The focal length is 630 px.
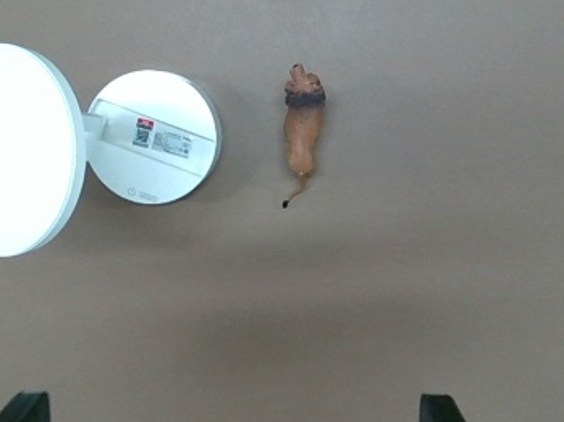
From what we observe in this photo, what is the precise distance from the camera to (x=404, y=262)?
58.9 centimetres

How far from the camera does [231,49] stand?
56.0cm

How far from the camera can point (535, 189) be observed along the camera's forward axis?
0.573m

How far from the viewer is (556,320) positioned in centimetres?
59.4

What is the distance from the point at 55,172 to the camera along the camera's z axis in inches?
12.76

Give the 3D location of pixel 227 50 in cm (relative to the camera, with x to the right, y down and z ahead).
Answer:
(-5.0, -14.5, 56.0)

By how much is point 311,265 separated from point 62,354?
0.848ft

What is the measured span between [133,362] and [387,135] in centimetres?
32.6

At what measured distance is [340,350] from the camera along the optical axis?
1.988 ft

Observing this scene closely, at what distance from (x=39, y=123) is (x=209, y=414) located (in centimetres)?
38.8

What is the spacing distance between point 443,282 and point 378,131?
6.04 inches

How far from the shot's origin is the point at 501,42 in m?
0.551

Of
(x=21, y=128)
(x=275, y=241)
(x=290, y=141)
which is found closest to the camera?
(x=21, y=128)

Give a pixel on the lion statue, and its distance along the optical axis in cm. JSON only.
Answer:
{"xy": [303, 123], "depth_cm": 51.6}

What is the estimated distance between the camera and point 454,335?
59.9 cm

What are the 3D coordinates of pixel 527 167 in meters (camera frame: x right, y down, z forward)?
(0.224, -0.040, 0.570)

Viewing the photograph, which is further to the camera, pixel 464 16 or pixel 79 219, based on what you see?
pixel 79 219

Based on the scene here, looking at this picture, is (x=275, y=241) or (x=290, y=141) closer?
(x=290, y=141)
